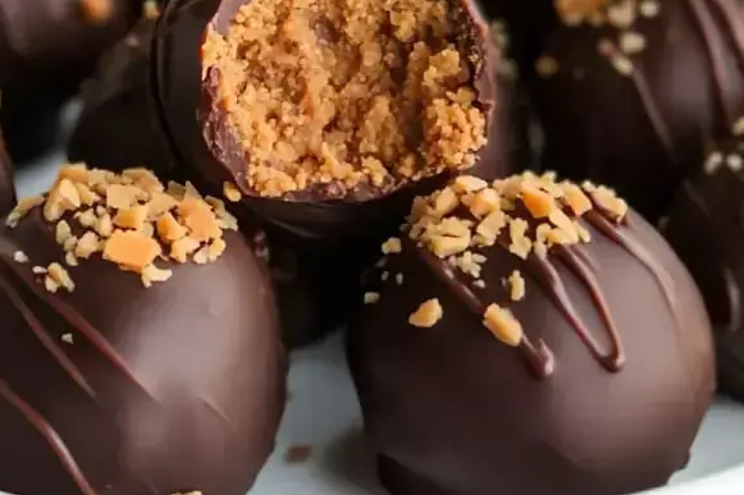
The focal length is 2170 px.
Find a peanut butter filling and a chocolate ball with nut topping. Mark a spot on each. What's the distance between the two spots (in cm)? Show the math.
Peanut butter filling: at (345, 83), depth ≈ 20.0 cm
Chocolate ball with nut topping: at (110, 352), depth ≈ 18.5 cm
Gap in the image plane ≈ 3.1 cm
Depth gap = 20.0 − 18.5 = 1.5 cm
Straight-line distance = √(gap in the image plane² + depth gap²) = √(3.1² + 1.5²) = 3.4 cm
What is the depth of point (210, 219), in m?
0.192
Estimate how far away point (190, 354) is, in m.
0.187
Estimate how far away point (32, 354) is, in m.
0.186
